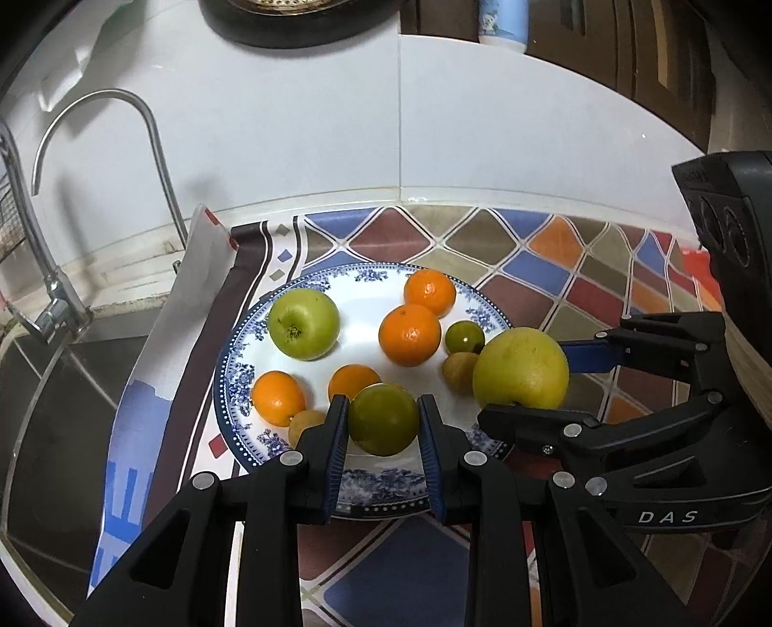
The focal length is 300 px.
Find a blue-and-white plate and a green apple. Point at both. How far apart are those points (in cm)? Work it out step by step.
Blue-and-white plate: pixel (376, 486), depth ≈ 13.5 cm
Green apple: pixel (304, 319), depth ≈ 18.3 cm
Gap in the image plane ≈ 9.7 cm
Depth gap = 18.3 − 13.5 = 4.8 cm
Distance = √(gap in the image plane² + depth gap²) = √(9.7² + 4.8²) = 10.8 cm
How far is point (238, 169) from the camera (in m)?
0.273
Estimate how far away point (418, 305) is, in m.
0.198
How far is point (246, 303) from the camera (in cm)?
26.1
